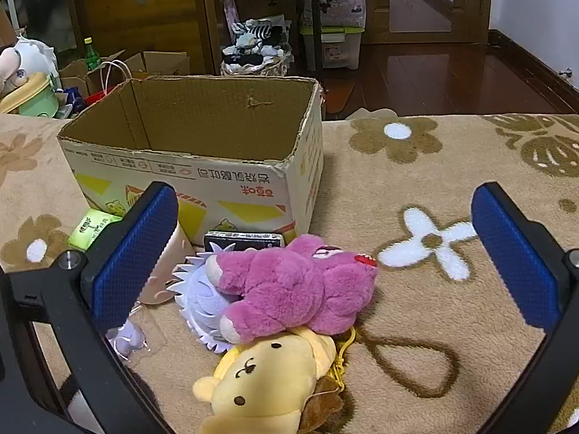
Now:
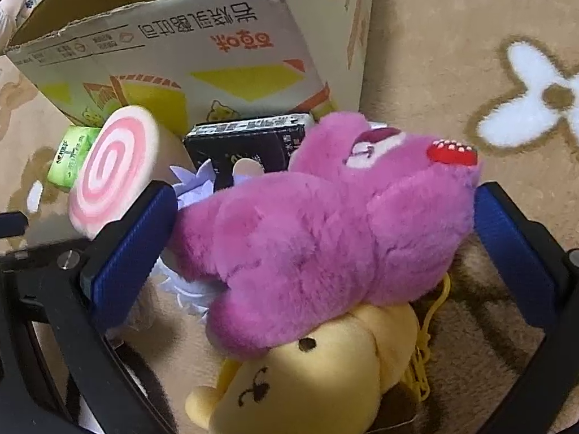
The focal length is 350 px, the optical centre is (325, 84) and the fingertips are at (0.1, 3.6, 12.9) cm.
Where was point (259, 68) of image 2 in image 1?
[261, 206]
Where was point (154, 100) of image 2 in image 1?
[182, 211]
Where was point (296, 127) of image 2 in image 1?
[275, 240]
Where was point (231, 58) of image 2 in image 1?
[247, 198]
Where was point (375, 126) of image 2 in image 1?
[327, 245]
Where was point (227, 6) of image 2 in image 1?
[256, 174]
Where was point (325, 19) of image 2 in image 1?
[299, 186]
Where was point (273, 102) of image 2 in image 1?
[261, 225]
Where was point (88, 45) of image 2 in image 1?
[151, 166]
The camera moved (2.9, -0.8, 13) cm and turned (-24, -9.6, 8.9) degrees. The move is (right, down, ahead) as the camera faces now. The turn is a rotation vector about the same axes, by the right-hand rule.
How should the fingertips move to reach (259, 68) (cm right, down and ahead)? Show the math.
In image 1: (261, 206)
Lens distortion: small
With the camera's turn undone = (261, 206) rotated by (24, 9.6, -8.9) degrees = (330, 58)
Parallax in x = 330 - 259 = 71 px
Pixels from centre = 330 - 325 = 5 px
Depth = (focal length × move right - pixels from centre × move ahead) / parallax = (350 × 2.9 - 5 × 13) / 71 = (1015 - 65) / 71 = 950 / 71 = 13.4 cm
Right of the camera = (x - centre x) × depth / focal length = (259 - 325) × 13.4 / 350 = -2.5 cm
Down from the camera = (y - centre y) × depth / focal length = (68 - 84) × 13.4 / 350 = -0.6 cm
Offset = (right, down, depth) - fingertips = (-2.5, -0.6, 13.4) - (0.1, 3.6, 12.9) = (-2.6, -4.2, 0.5) cm
Between the fingers? no
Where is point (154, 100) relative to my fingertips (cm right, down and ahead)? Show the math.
In image 1: (182, 211)
Lens distortion: large, but it has little effect on this depth
With the camera's turn undone = (182, 211) rotated by (24, 9.6, -8.9) degrees = (262, 71)
Parallax in x = 262 - 154 = 108 px
Pixels from centre = 262 - 325 = -63 px
Depth = (focal length × move right - pixels from centre × move ahead) / parallax = (350 × 2.9 - (-63) × 13) / 108 = (1015 - (-819)) / 108 = 1834 / 108 = 17.0 cm
Right of the camera ≈ -9.1 cm
Down from the camera ≈ 0.9 cm
Offset = (right, down, depth) - fingertips = (-9.1, 0.9, 17.0) - (0.1, 3.6, 12.9) = (-9.2, -2.7, 4.1) cm
Between the fingers? no
